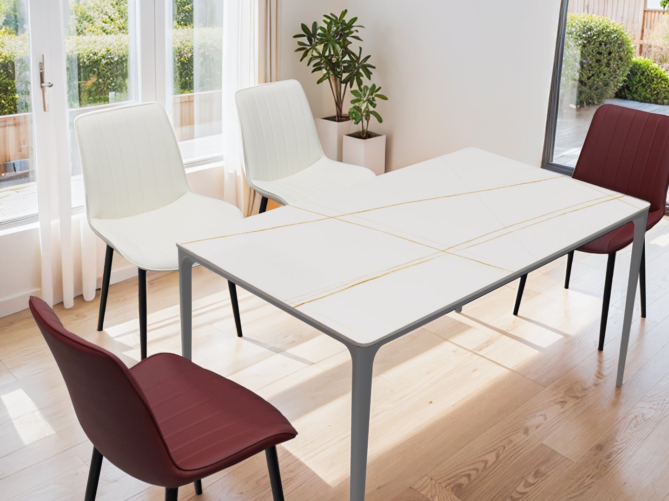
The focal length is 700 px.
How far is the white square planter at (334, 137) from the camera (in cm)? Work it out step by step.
Edge pixels: (334, 116), (334, 160)
True span ≈ 30.0 cm
Span in the image = 160 - 116 = 44 px
Depth = focal length * true span / span in the image = 700 * 30.0 / 44 = 477.3 cm
